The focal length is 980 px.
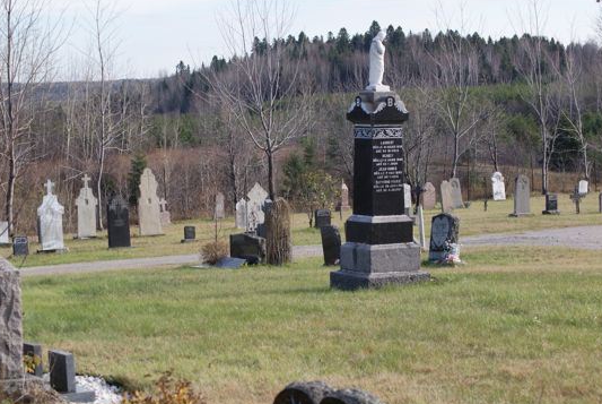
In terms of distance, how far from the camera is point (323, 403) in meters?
4.65

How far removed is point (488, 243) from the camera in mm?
25898

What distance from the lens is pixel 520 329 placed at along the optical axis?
10.6 metres

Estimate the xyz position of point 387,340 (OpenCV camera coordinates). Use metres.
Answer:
(0.92, 1.46, 10.42)

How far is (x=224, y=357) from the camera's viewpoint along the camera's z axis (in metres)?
9.92

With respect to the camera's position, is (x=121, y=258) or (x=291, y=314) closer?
(x=291, y=314)

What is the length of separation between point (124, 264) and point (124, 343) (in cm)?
1317

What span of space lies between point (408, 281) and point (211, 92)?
49.5 metres

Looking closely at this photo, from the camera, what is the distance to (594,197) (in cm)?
4941

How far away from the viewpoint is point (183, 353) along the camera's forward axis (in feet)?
33.3

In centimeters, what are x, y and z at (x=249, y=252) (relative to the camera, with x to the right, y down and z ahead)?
(-110, 107, 2075)

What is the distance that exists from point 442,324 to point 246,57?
26351 mm

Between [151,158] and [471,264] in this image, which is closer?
[471,264]

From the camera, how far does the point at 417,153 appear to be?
51.5m

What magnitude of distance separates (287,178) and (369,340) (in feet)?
132

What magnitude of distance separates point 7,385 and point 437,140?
183ft

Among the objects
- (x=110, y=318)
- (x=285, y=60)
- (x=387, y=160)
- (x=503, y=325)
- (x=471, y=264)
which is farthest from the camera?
(x=285, y=60)

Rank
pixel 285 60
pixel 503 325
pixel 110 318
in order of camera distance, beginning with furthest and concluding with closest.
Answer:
pixel 285 60, pixel 110 318, pixel 503 325

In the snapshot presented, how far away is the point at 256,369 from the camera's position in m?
9.28

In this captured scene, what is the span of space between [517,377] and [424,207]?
38.8 meters

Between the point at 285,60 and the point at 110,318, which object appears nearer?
the point at 110,318

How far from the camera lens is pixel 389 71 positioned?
67.0 metres

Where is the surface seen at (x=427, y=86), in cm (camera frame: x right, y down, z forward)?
(769, -700, 5961)
